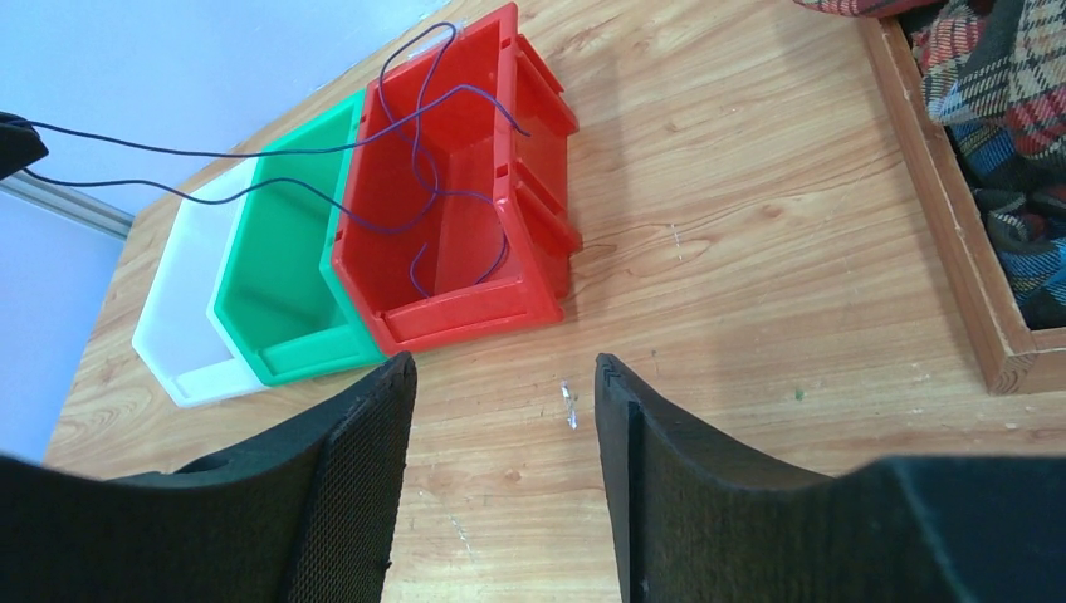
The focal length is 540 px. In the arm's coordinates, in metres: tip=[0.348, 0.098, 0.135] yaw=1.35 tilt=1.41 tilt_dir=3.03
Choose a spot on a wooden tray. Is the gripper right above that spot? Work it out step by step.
Wooden tray: pixel (1020, 352)
Where the gripper would land: (667, 456)
Offset right in the picture ≈ 0.121 m
Offset up in the picture ≈ 0.005 m
Picture right, in the arm's axes = (cos(yaw), sin(yaw)) = (cos(1.35), sin(1.35)) = (0.219, 0.976)
Picture up, in the arm's axes = (-sin(yaw), cos(yaw)) = (-0.976, 0.219)
Move = offset right × picture right + offset up × picture up = 0.121 × (0.219, 0.976) + 0.005 × (-0.976, 0.219) = (0.022, 0.119) m
New position = tip + move = (0.348, 0.098) + (0.022, 0.119) = (0.370, 0.217) m
Length of the move = √(0.022² + 0.119²) = 0.121 m
Lined up (within 0.02 m)? 0.121 ≥ 0.02, so no
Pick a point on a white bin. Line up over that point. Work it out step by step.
White bin: pixel (201, 373)
Where the gripper would land: (667, 456)
Offset right in the picture ≈ -0.349 m
Offset up in the picture ≈ 0.095 m
Picture right, in the arm's axes = (cos(yaw), sin(yaw)) = (cos(1.35), sin(1.35)) = (0.219, 0.976)
Picture up, in the arm's axes = (-sin(yaw), cos(yaw)) = (-0.976, 0.219)
Move = offset right × picture right + offset up × picture up = -0.349 × (0.219, 0.976) + 0.095 × (-0.976, 0.219) = (-0.169, -0.320) m
New position = tip + move = (0.348, 0.098) + (-0.169, -0.320) = (0.179, -0.222) m
Length of the move = √((-0.169)² + (-0.320)²) = 0.362 m
Already lined up (within 0.02 m)? 0.362 ≥ 0.02, so no
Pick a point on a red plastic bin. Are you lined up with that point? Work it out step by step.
Red plastic bin: pixel (504, 163)
Where the gripper would land: (667, 456)
Offset right in the picture ≈ -0.034 m
Offset up in the picture ≈ 0.125 m
Picture right, in the arm's axes = (cos(yaw), sin(yaw)) = (cos(1.35), sin(1.35)) = (0.219, 0.976)
Picture up, in the arm's axes = (-sin(yaw), cos(yaw)) = (-0.976, 0.219)
Move = offset right × picture right + offset up × picture up = -0.034 × (0.219, 0.976) + 0.125 × (-0.976, 0.219) = (-0.129, -0.006) m
New position = tip + move = (0.348, 0.098) + (-0.129, -0.006) = (0.219, 0.092) m
Length of the move = √((-0.129)² + (-0.006)²) = 0.129 m
Lined up (within 0.02 m)? 0.129 ≥ 0.02, so no
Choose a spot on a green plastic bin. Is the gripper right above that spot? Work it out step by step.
Green plastic bin: pixel (287, 313)
Where the gripper would land: (667, 456)
Offset right in the picture ≈ -0.280 m
Offset up in the picture ≈ 0.136 m
Picture right, in the arm's axes = (cos(yaw), sin(yaw)) = (cos(1.35), sin(1.35)) = (0.219, 0.976)
Picture up, in the arm's axes = (-sin(yaw), cos(yaw)) = (-0.976, 0.219)
Move = offset right × picture right + offset up × picture up = -0.280 × (0.219, 0.976) + 0.136 × (-0.976, 0.219) = (-0.194, -0.243) m
New position = tip + move = (0.348, 0.098) + (-0.194, -0.243) = (0.154, -0.145) m
Length of the move = √((-0.194)² + (-0.243)²) = 0.311 m
Lined up (within 0.02 m)? 0.311 ≥ 0.02, so no
